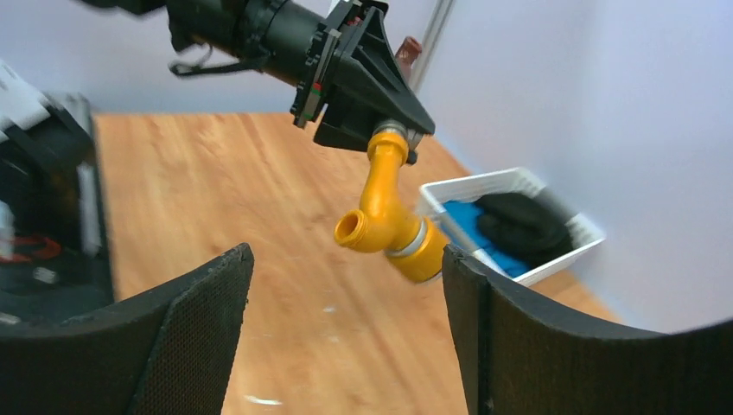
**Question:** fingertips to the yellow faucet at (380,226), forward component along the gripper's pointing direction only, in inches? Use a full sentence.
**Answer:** In the gripper's forward direction, the gap from the tips to the yellow faucet at (380,226) measures 1.4 in.

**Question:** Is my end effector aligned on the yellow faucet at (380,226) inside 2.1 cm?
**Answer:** Nope.

